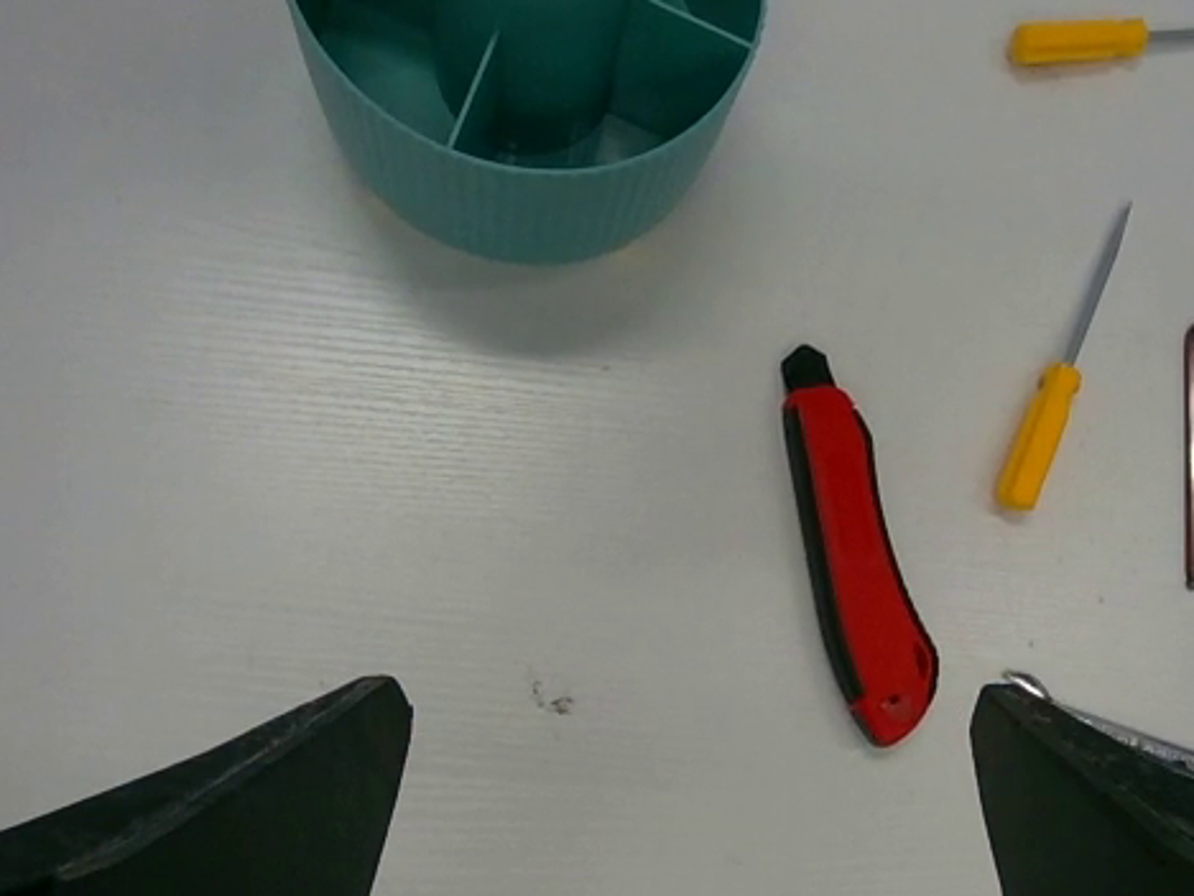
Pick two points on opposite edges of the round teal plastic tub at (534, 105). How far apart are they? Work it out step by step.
Physical size ≈ 12.4 cm
Edge pixels: (325, 111), (728, 111)
Size in pixels = 728 - 325 = 403 px
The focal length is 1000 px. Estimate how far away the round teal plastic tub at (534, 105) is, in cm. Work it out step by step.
Depth = focal length × physical size / size in pixels = 1000 × 12.4 / 403 = 30.8 cm
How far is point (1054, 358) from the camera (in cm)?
43.2
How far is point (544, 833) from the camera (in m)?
0.364
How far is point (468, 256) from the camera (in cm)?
37.8
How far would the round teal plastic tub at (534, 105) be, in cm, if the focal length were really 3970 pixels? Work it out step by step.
Depth = focal length × physical size / size in pixels = 3970 × 12.4 / 403 = 122.2 cm
